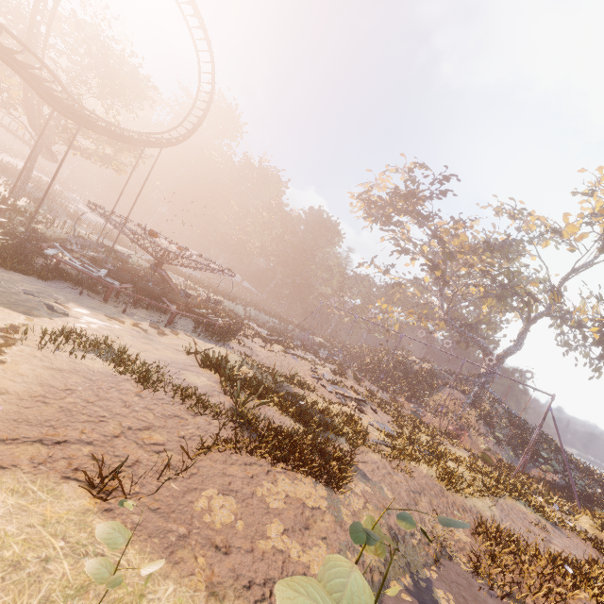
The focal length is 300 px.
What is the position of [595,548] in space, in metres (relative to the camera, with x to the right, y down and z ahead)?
(11.86, 9.99, 12.23)

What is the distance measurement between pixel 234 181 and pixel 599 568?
83.7 meters

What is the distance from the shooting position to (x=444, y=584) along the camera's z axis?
688 centimetres

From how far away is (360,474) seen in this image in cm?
918

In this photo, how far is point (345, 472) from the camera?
8086mm

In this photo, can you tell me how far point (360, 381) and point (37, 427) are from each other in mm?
27119

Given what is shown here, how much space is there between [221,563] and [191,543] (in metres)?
0.52

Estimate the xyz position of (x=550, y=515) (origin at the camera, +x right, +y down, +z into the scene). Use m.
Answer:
(10.68, 9.18, 12.97)

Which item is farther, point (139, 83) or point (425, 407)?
point (139, 83)

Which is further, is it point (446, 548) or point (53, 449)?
point (446, 548)

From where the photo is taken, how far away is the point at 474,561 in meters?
8.22

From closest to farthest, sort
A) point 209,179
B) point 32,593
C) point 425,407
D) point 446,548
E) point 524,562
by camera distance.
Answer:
point 32,593, point 446,548, point 524,562, point 425,407, point 209,179

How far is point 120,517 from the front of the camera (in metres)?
4.24

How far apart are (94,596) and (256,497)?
3118 mm

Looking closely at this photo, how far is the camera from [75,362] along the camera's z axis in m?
7.88

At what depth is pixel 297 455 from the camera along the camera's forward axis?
24.8ft

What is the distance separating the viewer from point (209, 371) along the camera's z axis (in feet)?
38.7

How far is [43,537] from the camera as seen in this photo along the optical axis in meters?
3.55

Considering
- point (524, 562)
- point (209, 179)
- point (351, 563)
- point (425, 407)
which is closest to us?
point (351, 563)

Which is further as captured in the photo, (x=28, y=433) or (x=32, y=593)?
(x=28, y=433)

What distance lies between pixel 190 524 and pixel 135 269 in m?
22.3

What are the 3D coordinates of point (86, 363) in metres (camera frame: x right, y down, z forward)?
(-5.76, 1.65, 8.07)

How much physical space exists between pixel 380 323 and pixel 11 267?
64361 mm
